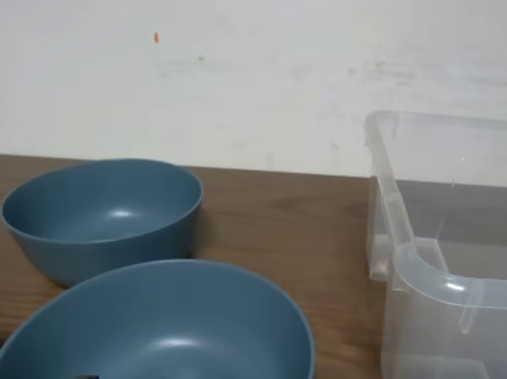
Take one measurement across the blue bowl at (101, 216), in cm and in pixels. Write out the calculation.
Physical size ≈ 15.7 cm
Edge pixels: (16, 240), (201, 192)
Size in the image = √((201 − 16)² + (240 − 192)²) = 191 px
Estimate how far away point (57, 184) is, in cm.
42.6
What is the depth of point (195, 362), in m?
0.311
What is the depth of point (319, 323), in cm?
35.9
